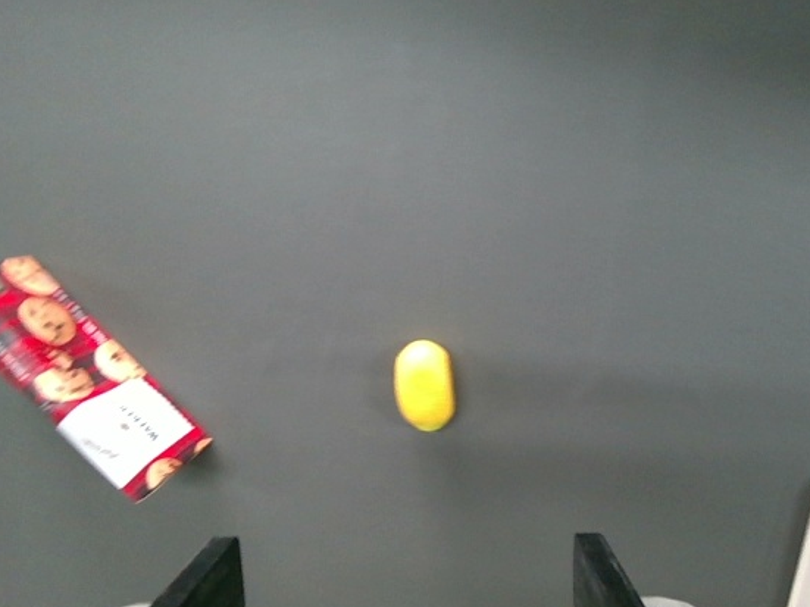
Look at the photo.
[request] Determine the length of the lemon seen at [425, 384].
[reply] 8.8 centimetres.
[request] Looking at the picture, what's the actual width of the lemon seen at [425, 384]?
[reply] 5.8 centimetres.
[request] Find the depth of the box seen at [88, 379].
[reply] 50.3 centimetres.
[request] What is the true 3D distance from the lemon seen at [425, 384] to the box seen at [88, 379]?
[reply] 29.9 centimetres.
